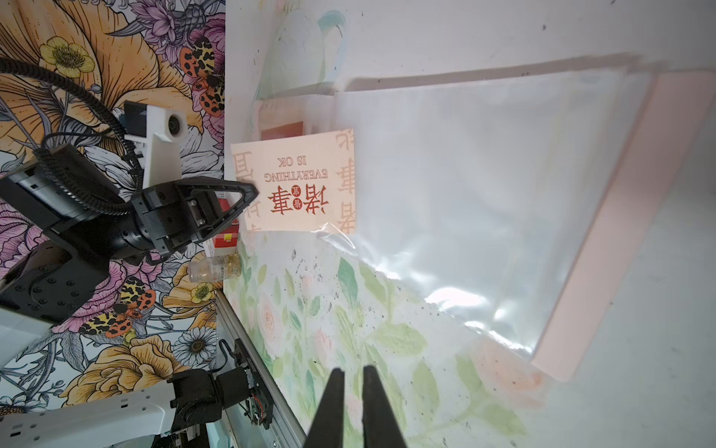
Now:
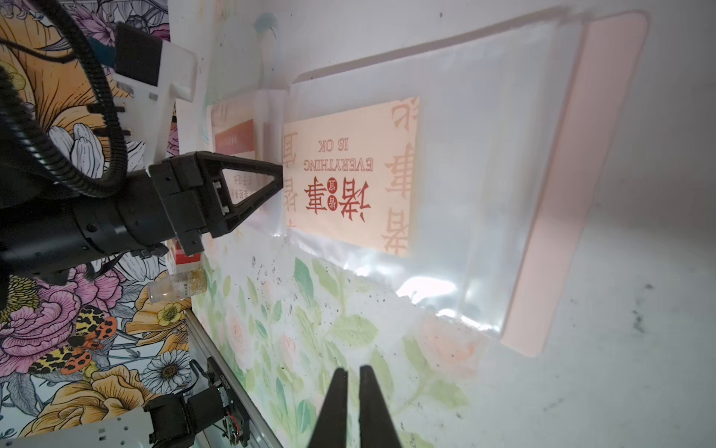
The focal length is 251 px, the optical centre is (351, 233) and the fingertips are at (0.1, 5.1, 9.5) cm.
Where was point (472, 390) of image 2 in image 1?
[533, 421]
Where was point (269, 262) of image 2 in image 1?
[310, 258]
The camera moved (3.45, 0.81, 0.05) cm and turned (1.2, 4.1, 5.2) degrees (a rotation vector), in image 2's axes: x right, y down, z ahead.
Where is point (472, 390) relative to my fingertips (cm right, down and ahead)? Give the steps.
Match in image 1: (533, 421)
Lens distortion: small
With the camera's turn undone = (533, 421) rotated by (-1.2, -4.1, -5.2) degrees = (525, 404)
Shift in x = 525 − 472 = 53 px
Pixels from centre = 525 − 351 = 174 px
Depth = (focal length × move right − pixels from centre × move ahead) ÷ shift = (251 × 3.45 − 174 × 0.05) ÷ 53 = (865.95 − 8.7) ÷ 53 = 857.25 ÷ 53 = 16.2 cm
Right of the camera ≈ 7.8 cm
Down from the camera ≈ 9.4 cm
Offset = (right, down, depth) − fingertips = (7.8, 9.4, 16.2) − (0.1, 5.1, 9.5) = (7.7, 4.3, 6.7) cm
Between the fingers? no
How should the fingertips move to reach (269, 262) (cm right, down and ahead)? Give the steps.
Match in image 1: (310, 258)
Lens distortion: small
With the camera's turn undone = (310, 258) rotated by (-1.2, -4.1, -5.2) degrees = (294, 268)
Shift in x = 294 − 269 = 25 px
Pixels from centre = 294 − 351 = -57 px
Depth = (focal length × move right − pixels from centre × move ahead) ÷ shift = (251 × 3.45 − (-57) × 0.05) ÷ 25 = (865.95 − (-2.85)) ÷ 25 = 868.8 ÷ 25 = 34.8 cm
Right of the camera ≈ -11.4 cm
Down from the camera ≈ 3.7 cm
Offset = (right, down, depth) − fingertips = (-11.4, 3.7, 34.8) − (0.1, 5.1, 9.5) = (-11.5, -1.4, 25.3) cm
Between the fingers? no
